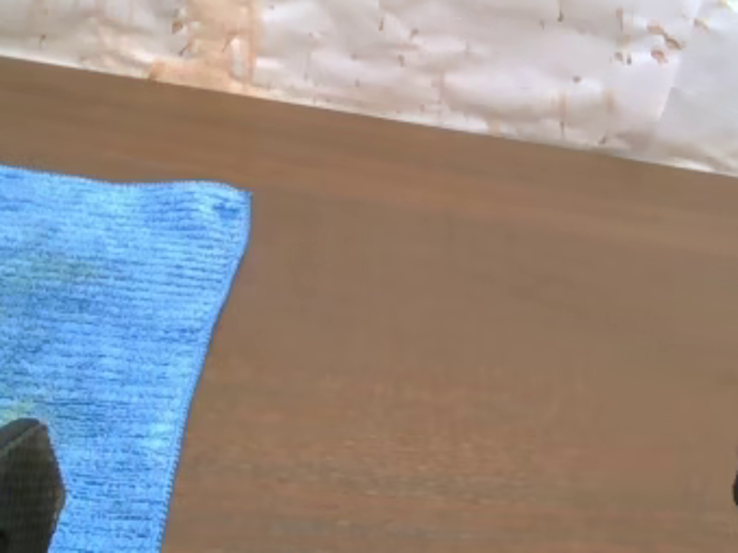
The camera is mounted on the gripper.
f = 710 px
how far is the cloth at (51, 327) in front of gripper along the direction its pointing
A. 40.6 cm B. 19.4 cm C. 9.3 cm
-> B.
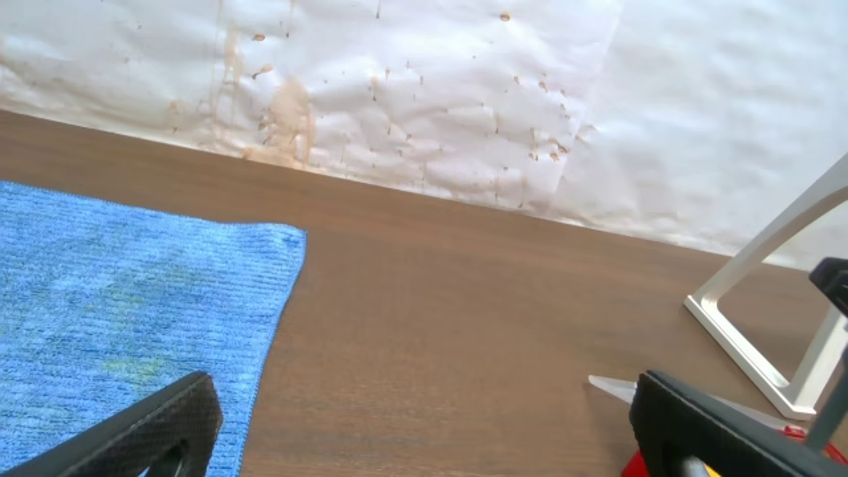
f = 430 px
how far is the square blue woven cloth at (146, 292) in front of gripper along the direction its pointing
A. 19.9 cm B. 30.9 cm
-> A.
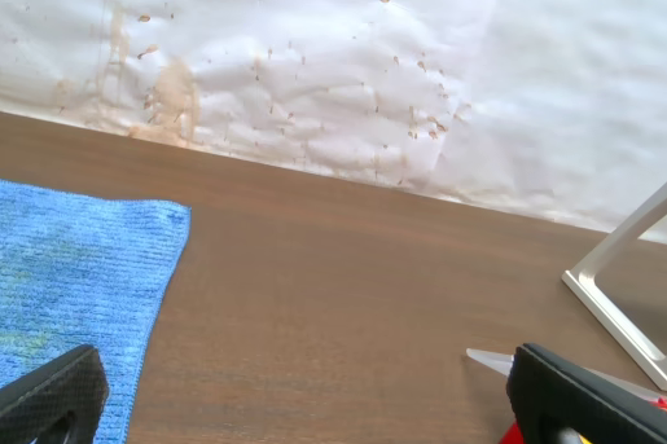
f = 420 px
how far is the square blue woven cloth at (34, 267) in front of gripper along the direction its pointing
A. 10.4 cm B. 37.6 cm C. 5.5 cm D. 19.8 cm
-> D.
